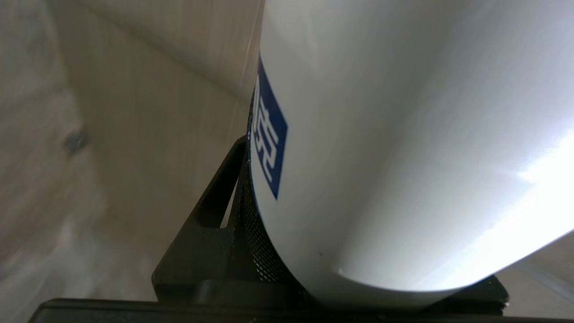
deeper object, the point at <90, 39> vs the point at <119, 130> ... The point at <119, 130>
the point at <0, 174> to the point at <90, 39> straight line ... 48 cm
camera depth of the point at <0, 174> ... 83 cm
